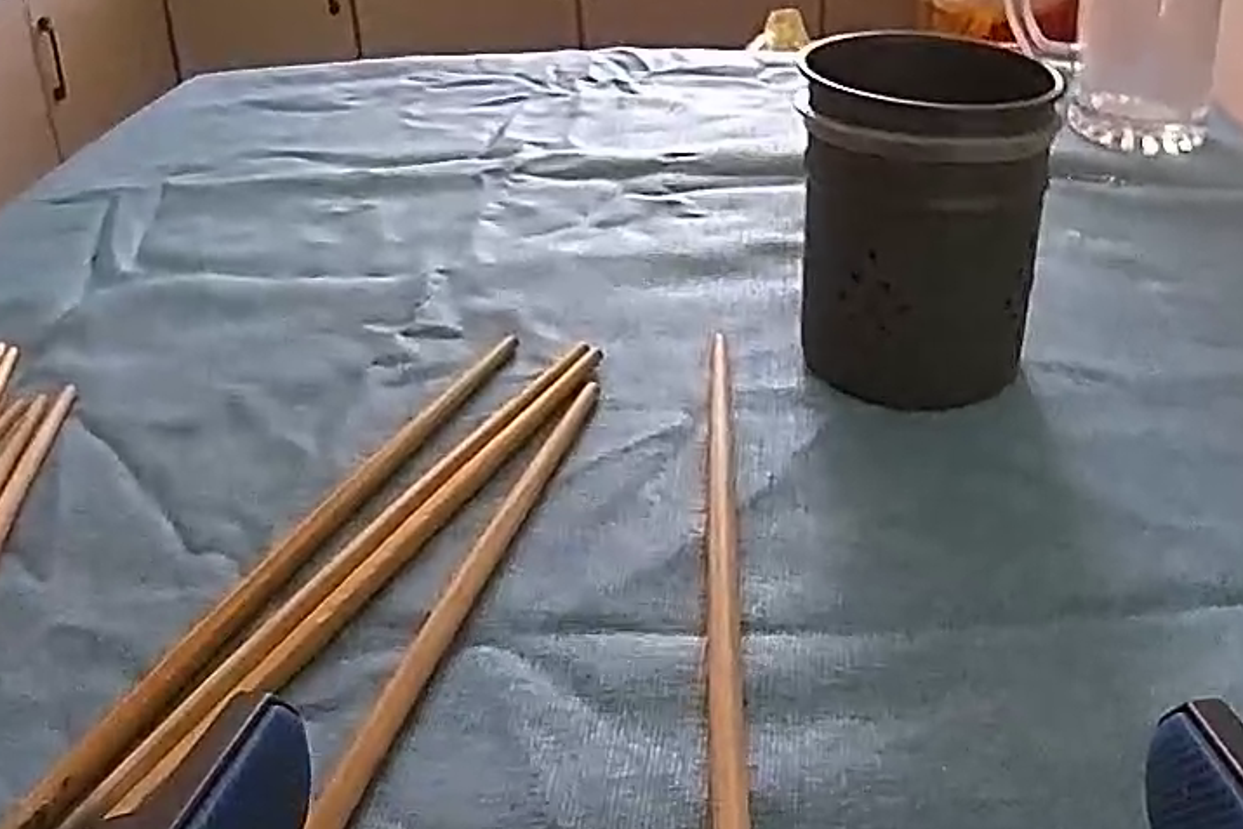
Because of the dark holder cup, which side of the frame is the risky lane, left or right? Answer: right
Mirror this picture across its horizontal midline: is the dark holder cup now left or right of centre? Answer: right
